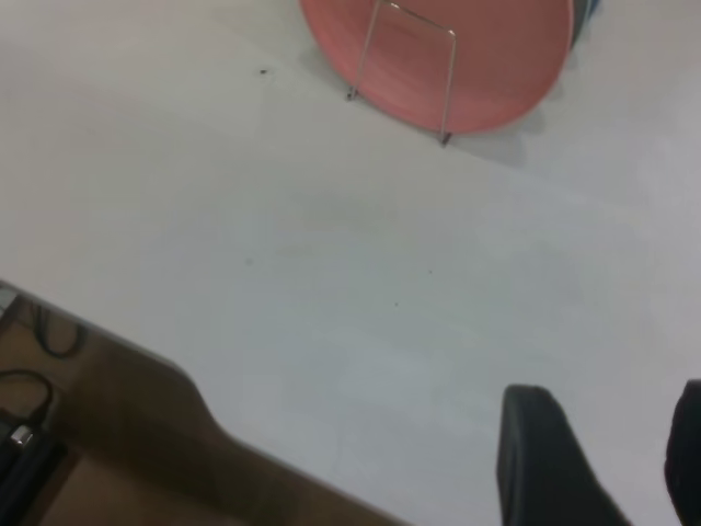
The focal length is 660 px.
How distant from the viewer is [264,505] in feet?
4.121

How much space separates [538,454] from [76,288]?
408 millimetres

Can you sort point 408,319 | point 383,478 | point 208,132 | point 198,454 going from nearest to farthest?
point 383,478
point 408,319
point 208,132
point 198,454

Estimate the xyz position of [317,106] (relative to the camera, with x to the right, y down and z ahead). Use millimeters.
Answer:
(-22, -128, 527)

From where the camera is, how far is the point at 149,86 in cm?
52.7

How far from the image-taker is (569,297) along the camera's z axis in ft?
1.530

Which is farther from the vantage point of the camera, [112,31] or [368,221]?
[112,31]

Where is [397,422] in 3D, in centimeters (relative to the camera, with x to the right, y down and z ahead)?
(3.3, 9.7, 42.1)

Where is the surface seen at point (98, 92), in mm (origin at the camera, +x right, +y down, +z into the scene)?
(-191, -136, 521)

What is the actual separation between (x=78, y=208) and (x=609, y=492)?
39.9 centimetres

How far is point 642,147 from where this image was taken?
1.727 feet

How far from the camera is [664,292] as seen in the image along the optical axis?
1.549 ft

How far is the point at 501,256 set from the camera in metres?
0.477

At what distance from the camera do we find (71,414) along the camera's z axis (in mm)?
1307

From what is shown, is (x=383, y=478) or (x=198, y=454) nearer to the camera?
(x=383, y=478)

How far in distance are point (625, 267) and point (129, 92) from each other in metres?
0.395

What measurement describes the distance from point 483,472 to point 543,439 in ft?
1.084

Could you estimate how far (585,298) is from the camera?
46.7 cm

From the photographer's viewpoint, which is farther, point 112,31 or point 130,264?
point 112,31

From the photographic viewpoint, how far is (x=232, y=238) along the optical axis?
0.472 meters

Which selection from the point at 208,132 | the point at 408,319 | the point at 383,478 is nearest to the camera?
the point at 383,478

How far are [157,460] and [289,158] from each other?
3.121 feet

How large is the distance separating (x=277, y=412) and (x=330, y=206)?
156mm
